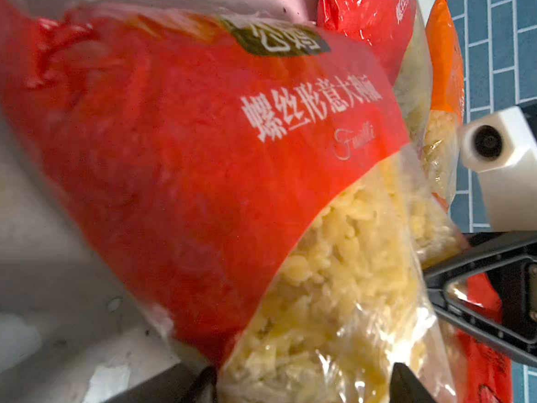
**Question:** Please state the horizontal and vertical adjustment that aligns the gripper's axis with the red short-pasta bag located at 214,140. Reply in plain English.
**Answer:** The in-plane displacement from the gripper axis to the red short-pasta bag located at 214,140 amounts to 0.9 inches left and 2.5 inches up.

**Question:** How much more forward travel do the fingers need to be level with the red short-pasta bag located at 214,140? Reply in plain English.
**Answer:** Along the tool axis, the red short-pasta bag located at 214,140 sits beyond the tool tip by 0.9 inches.

